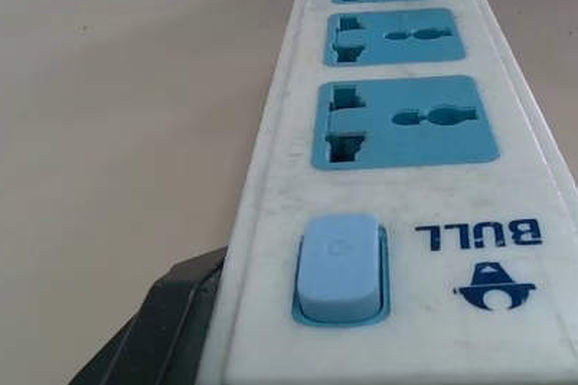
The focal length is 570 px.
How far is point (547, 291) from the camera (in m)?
0.07
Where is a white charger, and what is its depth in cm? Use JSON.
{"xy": [428, 338], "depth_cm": 6.9}
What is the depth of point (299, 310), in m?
0.07
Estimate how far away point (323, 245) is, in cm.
7.6
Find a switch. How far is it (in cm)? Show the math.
Position in the image: (339, 279)
Endpoints: (299, 268), (381, 268)
Size in the image = 381 - 299 = 82 px
Actual size ≈ 1.0 cm
Depth = focal length * actual size / size in the image = 570 * 1.0 / 82 = 7.0 cm
